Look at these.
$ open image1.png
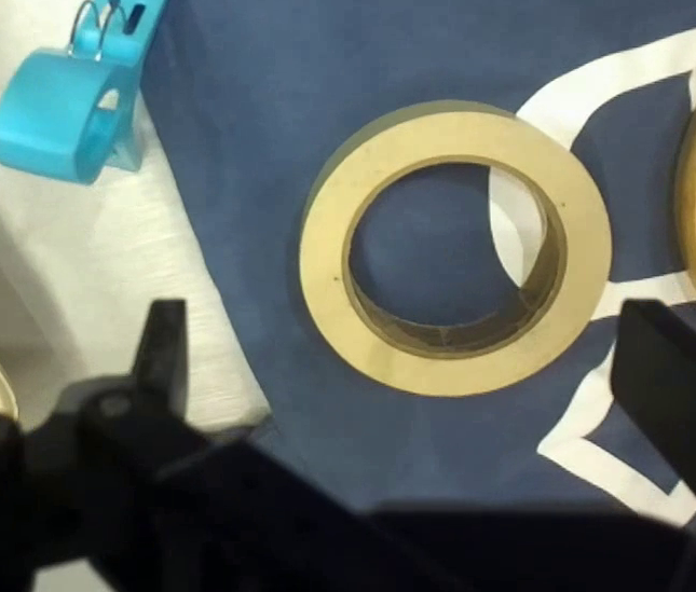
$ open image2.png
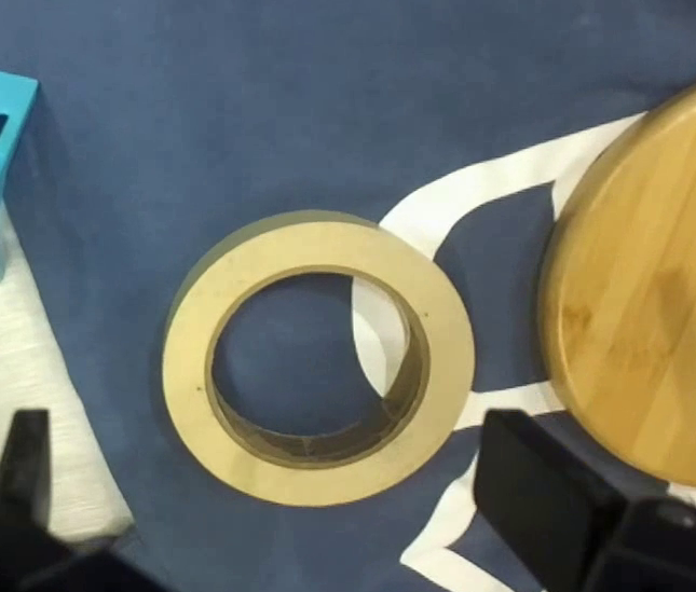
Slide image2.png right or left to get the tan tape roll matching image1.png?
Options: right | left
right
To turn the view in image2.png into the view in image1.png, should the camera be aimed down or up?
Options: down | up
down
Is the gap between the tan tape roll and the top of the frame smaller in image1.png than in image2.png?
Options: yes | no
yes
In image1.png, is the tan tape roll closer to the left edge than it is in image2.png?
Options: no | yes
no
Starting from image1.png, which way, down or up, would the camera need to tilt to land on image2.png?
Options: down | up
up
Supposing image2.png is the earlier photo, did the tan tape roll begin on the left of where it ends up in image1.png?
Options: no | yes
yes
